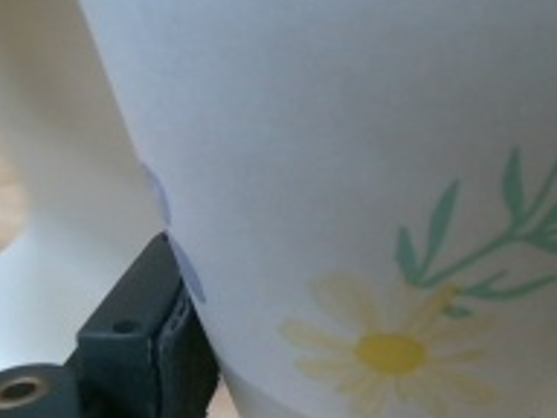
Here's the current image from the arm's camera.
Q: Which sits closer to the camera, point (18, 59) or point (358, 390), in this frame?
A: Point (358, 390), it seems.
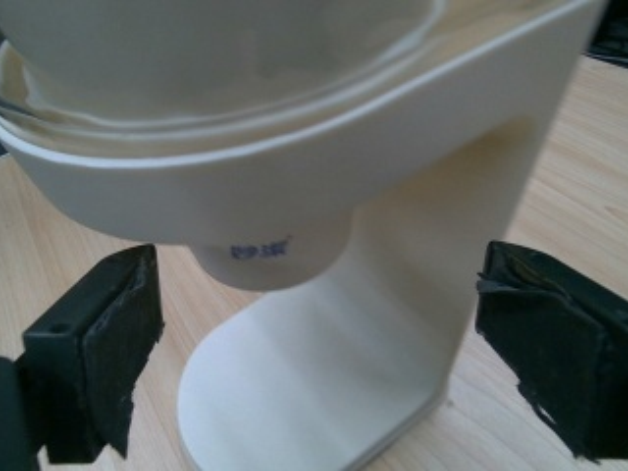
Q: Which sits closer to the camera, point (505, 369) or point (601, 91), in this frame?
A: Point (505, 369), it seems.
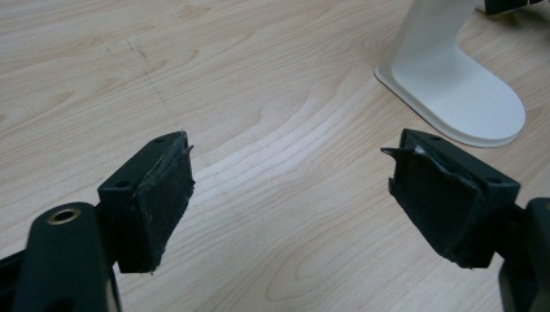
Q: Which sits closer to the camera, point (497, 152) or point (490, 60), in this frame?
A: Point (497, 152), it seems.
